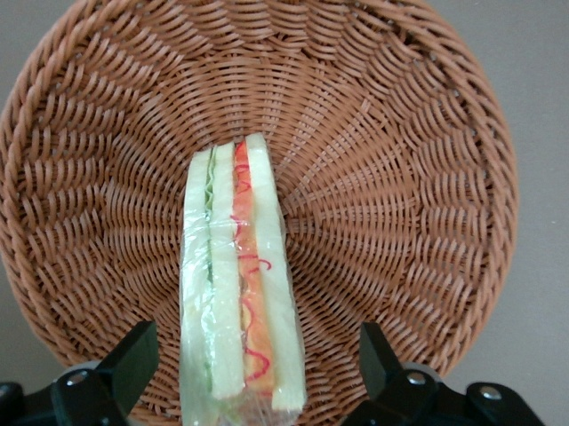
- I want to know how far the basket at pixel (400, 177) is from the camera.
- 228mm.
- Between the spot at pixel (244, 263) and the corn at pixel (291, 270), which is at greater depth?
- No corn in view.
